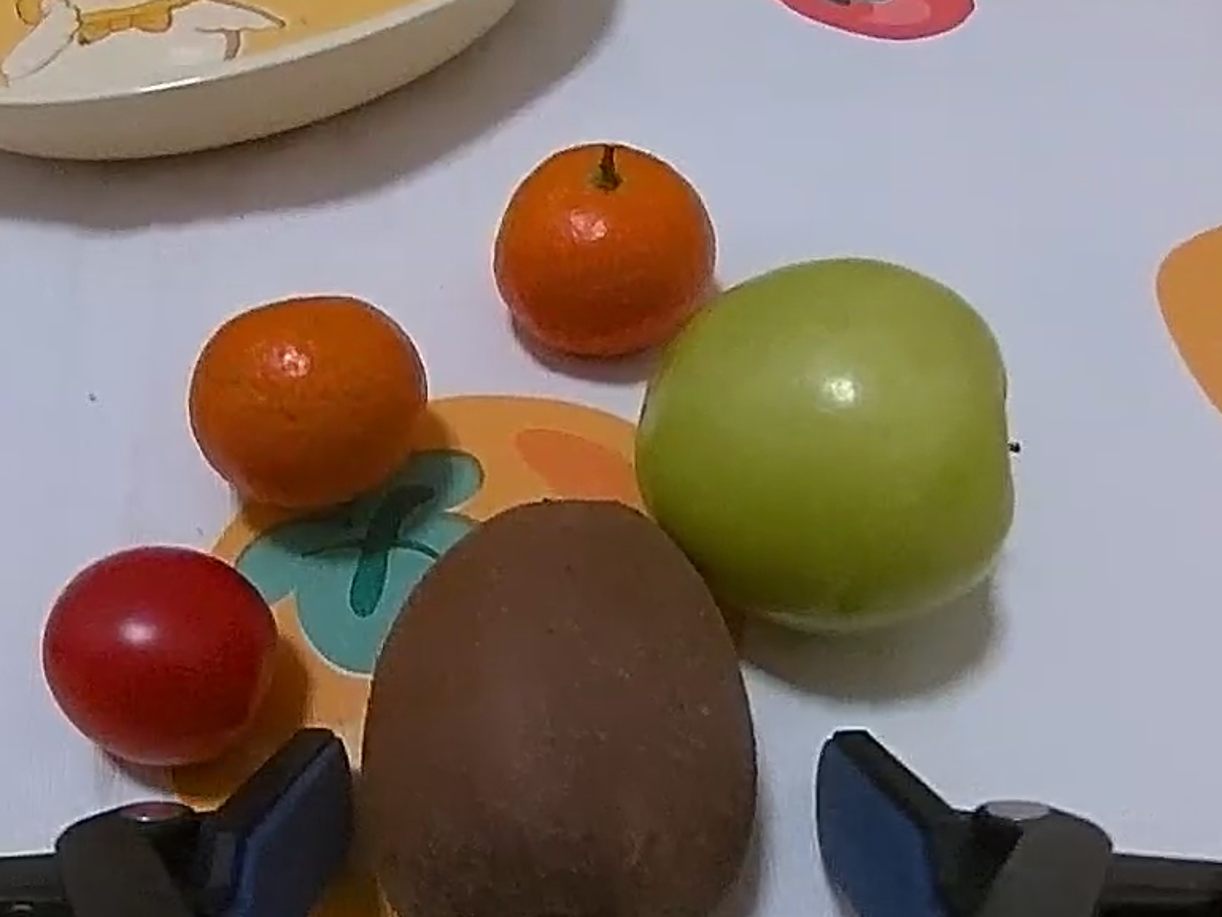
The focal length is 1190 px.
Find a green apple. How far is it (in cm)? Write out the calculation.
Location: (825, 468)
Edges: (635, 458), (1006, 433)
Span in pixels = sqrt((1006 - 635)**2 + (458 - 433)**2) = 372 px
True span ~ 5.1 cm
Distance from the camera = focal length * true span / span in pixels = 1190 * 5.1 / 372 = 16.3 cm
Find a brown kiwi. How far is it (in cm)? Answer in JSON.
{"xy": [560, 769], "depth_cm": 11.7}
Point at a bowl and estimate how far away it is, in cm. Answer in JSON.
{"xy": [30, 30], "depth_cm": 27.7}
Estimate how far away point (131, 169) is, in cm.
24.7
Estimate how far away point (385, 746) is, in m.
0.13
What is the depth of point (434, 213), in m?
0.24
